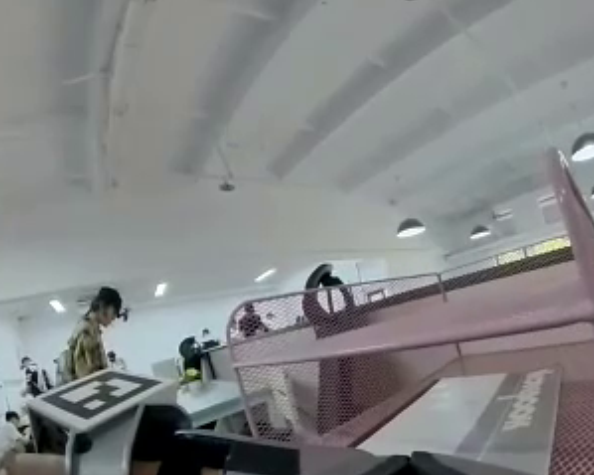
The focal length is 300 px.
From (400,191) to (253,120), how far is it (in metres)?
3.102

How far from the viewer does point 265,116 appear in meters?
4.051

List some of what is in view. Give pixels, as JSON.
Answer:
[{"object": "notebook", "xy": [477, 408]}]

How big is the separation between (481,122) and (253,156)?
11.272 feet

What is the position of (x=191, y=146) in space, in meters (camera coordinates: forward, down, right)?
(4.234, -1.211, -1.419)

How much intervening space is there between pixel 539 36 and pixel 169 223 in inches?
215.81

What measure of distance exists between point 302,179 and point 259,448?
18.082 feet

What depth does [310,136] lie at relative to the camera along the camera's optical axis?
14.849ft

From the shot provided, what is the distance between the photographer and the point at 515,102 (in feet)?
11.209

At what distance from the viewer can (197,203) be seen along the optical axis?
16.504 feet

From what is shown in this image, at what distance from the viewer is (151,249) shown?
4796mm

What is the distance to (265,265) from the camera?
17.835ft

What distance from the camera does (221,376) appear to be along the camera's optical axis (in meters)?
2.383

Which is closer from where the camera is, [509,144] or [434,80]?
[434,80]

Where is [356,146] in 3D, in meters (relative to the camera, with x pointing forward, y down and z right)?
(4.739, -1.454, 0.868)

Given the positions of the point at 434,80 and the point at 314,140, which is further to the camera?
the point at 314,140

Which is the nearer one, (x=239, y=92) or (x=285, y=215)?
(x=239, y=92)

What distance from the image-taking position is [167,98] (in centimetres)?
337.0
